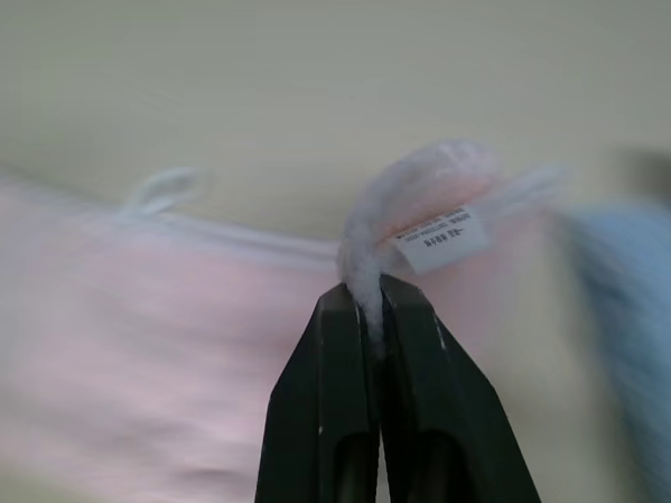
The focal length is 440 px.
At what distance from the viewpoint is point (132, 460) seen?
156 millimetres

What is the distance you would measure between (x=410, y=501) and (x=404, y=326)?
0.026 m

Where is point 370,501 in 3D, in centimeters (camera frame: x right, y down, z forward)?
(0.5, 3.6, 6.2)

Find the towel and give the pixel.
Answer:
(105,313)

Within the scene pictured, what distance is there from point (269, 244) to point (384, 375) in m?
0.130

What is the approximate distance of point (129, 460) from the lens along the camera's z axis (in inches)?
6.15

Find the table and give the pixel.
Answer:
[307, 78]

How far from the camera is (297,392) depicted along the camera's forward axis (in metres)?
0.065

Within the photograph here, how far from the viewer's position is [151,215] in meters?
0.214

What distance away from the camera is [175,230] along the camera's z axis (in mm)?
208

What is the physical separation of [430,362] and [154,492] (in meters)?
0.135

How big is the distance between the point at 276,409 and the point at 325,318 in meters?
0.017

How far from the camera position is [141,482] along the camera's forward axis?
0.153 m

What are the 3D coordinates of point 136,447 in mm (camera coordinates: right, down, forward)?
(-73, 72, 158)

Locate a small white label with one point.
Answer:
(440, 240)

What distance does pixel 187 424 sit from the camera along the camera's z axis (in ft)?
0.524

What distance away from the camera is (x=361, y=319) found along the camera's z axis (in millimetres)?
75
